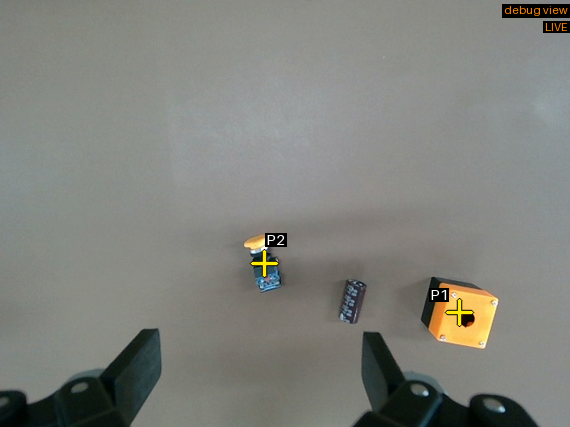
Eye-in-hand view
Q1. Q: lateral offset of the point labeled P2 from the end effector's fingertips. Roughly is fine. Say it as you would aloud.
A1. two centimetres left

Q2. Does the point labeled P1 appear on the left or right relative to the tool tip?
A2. right

